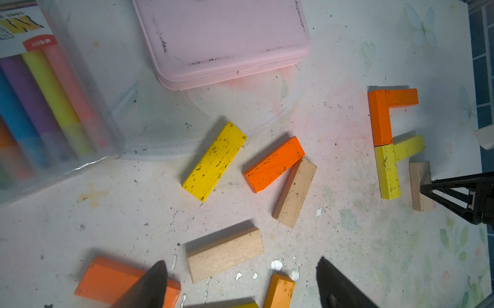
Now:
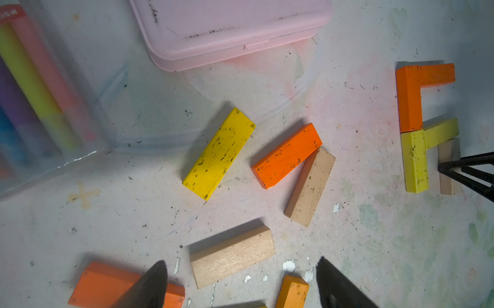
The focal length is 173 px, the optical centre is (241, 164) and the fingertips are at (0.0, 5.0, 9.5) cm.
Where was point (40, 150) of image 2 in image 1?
[59, 154]
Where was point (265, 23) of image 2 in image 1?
[255, 53]
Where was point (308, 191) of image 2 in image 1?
[293, 196]
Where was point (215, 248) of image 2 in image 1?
[210, 245]
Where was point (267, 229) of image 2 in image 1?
[257, 229]
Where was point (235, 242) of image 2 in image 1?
[227, 240]
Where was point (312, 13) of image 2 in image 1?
[294, 47]
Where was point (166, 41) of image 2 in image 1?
[172, 67]
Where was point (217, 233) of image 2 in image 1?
[212, 233]
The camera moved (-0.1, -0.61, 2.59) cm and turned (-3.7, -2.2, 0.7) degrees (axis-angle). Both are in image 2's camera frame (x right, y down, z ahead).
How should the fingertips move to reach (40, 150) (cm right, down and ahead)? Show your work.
Match in image 1: (59, 154)
Lens distortion: small
Corrected for the turn = (59, 154) rotated by (3.7, 2.2, -0.7) degrees = (71, 145)
Parallax in x = 71 - 40 = 31 px
Pixels from centre = 71 - 241 = -170 px
Depth = (focal length * move right - pixels from centre * move ahead) / parallax = (173 * (-0.1) - (-170) * 2.59) / 31 = (-17.3 - (-440.3)) / 31 = 423 / 31 = 13.6 cm
Right of the camera = (x - centre x) * depth / focal length = (40 - 241) * 13.6 / 173 = -15.8 cm
Down from the camera = (y - centre y) * depth / focal length = (150 - 164) * 13.6 / 173 = -1.1 cm
Offset = (right, down, depth) - fingertips = (-15.8, -1.1, 13.6) - (0.0, 5.0, 9.5) = (-15.8, -6.1, 4.1) cm
Between the fingers? no
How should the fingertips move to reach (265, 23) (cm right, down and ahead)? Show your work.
Match in image 1: (255, 53)
Lens distortion: small
Corrected for the turn = (255, 53) rotated by (3.7, 2.2, -0.7) degrees = (261, 36)
Parallax in y = 36 - 23 = 13 px
Pixels from centre = 36 - 164 = -128 px
Depth = (focal length * move down - pixels from centre * move ahead) / parallax = (173 * (-0.61) - (-128) * 2.59) / 13 = (-105.53 - (-331.52)) / 13 = 225.99 / 13 = 17.4 cm
Right of the camera ≈ 2.4 cm
Down from the camera ≈ -13.3 cm
Offset = (right, down, depth) - fingertips = (2.4, -13.3, 17.4) - (0.0, 5.0, 9.5) = (2.4, -18.3, 7.9) cm
Between the fingers? no
